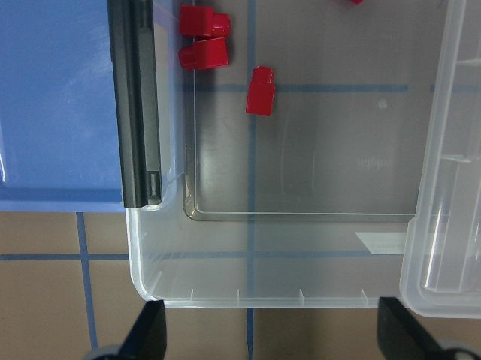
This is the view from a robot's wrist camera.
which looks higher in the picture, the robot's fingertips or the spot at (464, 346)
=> The robot's fingertips
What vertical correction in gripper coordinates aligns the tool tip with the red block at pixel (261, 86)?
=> Up: 14.1 cm
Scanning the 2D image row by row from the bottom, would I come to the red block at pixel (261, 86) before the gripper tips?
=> No
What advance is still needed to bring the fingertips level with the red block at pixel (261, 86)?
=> Approx. 27.4 cm
